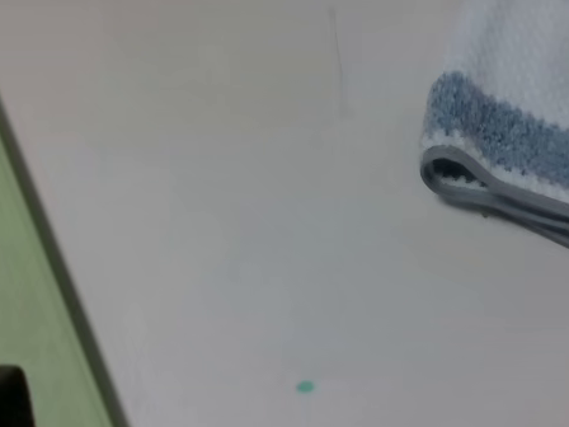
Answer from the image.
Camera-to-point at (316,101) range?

The camera is 48.3cm from the point at (316,101).

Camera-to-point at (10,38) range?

The camera is 50.7cm from the point at (10,38).

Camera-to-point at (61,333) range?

The camera is 42.0cm from the point at (61,333).

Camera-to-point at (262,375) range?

The camera is 41.0cm from the point at (262,375).

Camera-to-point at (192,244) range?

The camera is 44.3cm from the point at (192,244).

